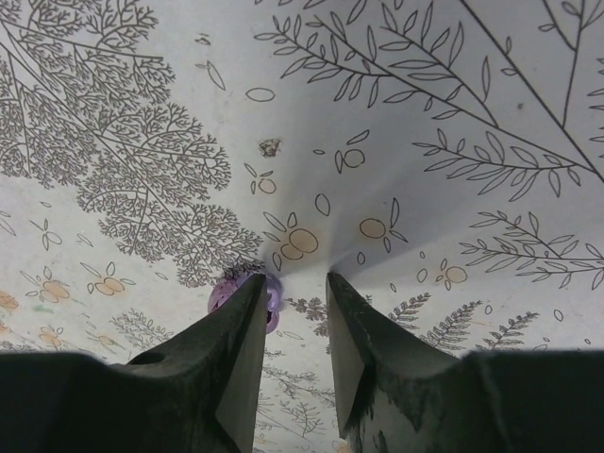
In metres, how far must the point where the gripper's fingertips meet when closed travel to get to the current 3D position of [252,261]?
0.018

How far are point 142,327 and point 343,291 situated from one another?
12.9 cm

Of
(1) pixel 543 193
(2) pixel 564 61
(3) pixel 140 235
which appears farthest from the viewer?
(3) pixel 140 235

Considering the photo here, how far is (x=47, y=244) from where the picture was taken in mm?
169

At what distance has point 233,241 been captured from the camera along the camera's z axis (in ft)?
0.478

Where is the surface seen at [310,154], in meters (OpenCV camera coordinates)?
(0.002, -0.020, 0.115)

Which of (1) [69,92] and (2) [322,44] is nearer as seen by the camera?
(2) [322,44]

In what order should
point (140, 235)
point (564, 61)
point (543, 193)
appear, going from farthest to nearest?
point (140, 235) > point (543, 193) > point (564, 61)

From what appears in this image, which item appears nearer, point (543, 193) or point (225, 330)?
point (225, 330)

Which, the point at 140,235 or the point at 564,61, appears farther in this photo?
the point at 140,235

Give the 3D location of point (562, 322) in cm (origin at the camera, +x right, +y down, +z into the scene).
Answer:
(9.2, 3.4, 14.4)

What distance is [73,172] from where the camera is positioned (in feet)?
0.450

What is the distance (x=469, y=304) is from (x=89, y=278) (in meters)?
0.159

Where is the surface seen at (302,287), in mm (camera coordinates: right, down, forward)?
(0, 23, 157)

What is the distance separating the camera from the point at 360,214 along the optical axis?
0.127 metres

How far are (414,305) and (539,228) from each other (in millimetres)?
51

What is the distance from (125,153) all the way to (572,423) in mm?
129

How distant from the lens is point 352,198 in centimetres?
12.3

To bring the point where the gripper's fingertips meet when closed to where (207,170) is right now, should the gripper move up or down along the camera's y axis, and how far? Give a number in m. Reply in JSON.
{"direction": "up", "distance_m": 0.037}

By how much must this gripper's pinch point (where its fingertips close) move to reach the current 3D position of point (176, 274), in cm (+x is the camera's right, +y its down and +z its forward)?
(-4.9, -0.1, 1.7)

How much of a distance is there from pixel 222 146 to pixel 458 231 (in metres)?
0.075

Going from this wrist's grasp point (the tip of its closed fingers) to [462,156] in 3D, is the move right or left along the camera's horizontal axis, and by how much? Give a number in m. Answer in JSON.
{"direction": "right", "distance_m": 0.044}

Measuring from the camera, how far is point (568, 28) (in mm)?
83

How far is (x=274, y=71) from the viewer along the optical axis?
101 mm

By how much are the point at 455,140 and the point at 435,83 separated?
0.054 feet

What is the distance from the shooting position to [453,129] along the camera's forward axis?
10.3 cm

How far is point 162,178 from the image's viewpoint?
0.132m
